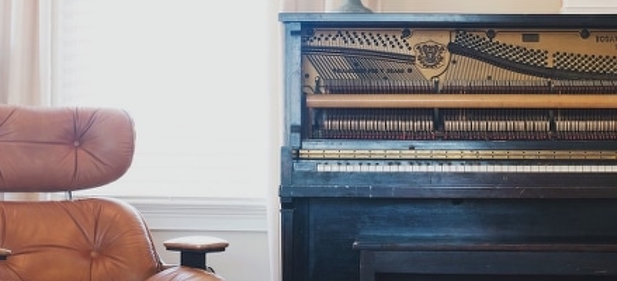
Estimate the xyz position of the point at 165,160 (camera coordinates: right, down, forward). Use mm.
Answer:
(-628, 90, 4378)

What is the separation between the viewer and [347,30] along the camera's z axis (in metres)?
3.59

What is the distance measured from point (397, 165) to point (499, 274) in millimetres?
515

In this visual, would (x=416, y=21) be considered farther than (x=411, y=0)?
No

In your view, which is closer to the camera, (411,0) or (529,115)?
(529,115)

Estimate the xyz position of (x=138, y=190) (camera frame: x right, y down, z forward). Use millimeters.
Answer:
(-747, 220, 4388)

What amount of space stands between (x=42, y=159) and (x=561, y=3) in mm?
2180

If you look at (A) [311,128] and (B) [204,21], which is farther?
(B) [204,21]

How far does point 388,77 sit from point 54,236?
1.29 metres

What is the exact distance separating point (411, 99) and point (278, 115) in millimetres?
755

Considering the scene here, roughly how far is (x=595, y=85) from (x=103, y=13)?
2175 millimetres

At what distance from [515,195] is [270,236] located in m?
1.13

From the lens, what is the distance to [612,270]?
3184 mm

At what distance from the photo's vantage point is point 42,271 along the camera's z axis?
319 cm

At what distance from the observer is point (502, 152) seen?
3.40 meters

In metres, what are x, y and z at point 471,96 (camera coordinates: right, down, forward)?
(0.58, -0.16, 3.48)

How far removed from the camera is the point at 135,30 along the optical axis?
443 centimetres

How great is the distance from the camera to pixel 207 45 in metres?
4.39

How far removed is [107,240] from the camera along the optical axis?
334 centimetres

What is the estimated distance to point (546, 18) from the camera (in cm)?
349

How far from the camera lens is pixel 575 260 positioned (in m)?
3.19
